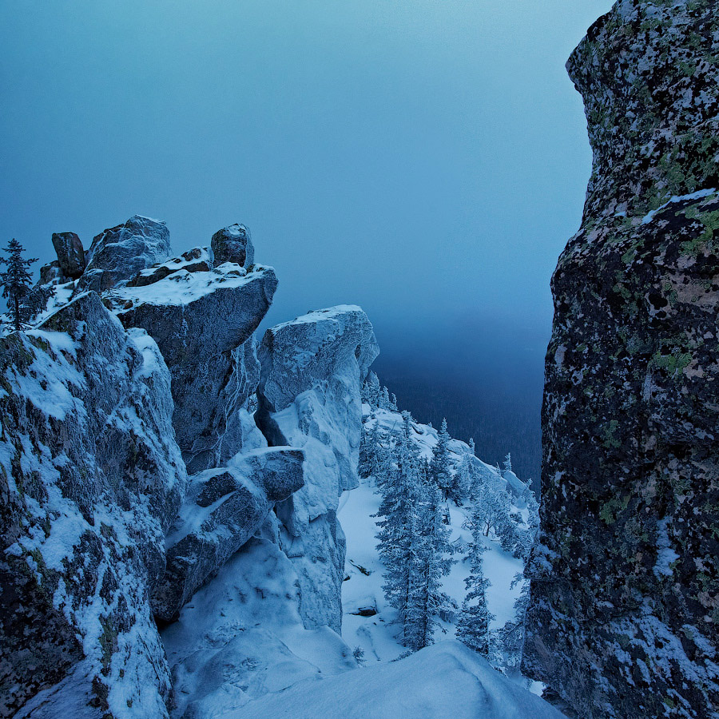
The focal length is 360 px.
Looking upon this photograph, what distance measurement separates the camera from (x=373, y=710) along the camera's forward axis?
4.41 m

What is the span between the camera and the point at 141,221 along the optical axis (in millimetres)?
24516

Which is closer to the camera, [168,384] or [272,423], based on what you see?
[168,384]

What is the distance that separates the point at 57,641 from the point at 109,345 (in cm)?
604

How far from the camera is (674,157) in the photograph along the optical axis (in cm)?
404

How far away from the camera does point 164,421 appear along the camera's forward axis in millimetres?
10867

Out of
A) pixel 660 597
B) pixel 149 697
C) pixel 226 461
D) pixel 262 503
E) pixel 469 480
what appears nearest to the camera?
pixel 660 597

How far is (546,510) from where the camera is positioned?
4945mm

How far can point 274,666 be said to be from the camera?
9.93m

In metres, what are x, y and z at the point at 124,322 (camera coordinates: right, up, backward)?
(-8.31, 1.31, -12.76)

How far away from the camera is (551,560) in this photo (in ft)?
15.7

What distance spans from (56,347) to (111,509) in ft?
11.4

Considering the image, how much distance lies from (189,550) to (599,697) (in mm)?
10945

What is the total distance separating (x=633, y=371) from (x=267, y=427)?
2716cm

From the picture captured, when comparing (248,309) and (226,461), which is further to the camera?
(226,461)

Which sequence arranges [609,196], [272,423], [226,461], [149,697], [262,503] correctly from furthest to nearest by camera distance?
1. [272,423]
2. [226,461]
3. [262,503]
4. [149,697]
5. [609,196]

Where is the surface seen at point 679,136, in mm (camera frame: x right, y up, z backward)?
(3611, 2520, -4074)

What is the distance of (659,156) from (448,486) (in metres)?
48.7

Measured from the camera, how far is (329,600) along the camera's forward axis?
59.6ft

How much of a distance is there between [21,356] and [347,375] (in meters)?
33.5

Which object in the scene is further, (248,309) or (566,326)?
(248,309)

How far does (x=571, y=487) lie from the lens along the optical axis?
463cm

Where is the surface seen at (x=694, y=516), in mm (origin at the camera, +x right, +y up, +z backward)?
(3263, -1529, -3516)
